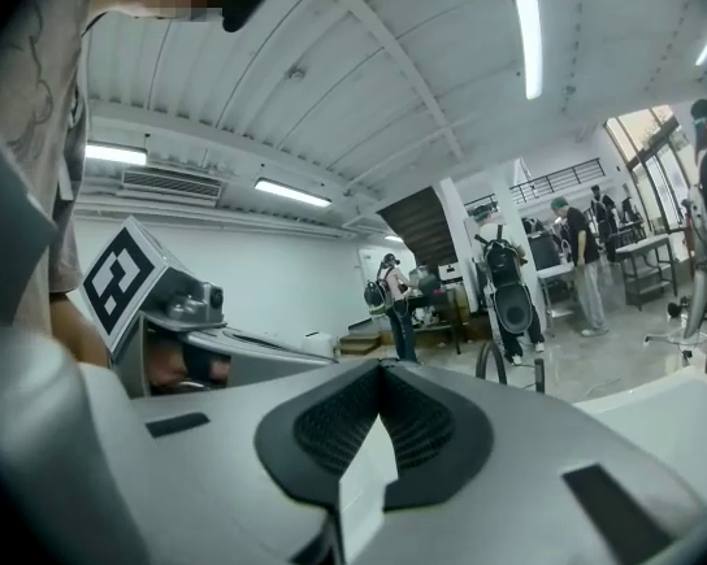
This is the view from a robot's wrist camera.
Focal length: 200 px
lens-to-pixel (x=364, y=143) distance:
2.16 metres.
real distance pixel (x=421, y=327) to pixel (x=469, y=109):
3.14 metres.
lens-to-pixel (x=421, y=327) distance:
2.94 metres.
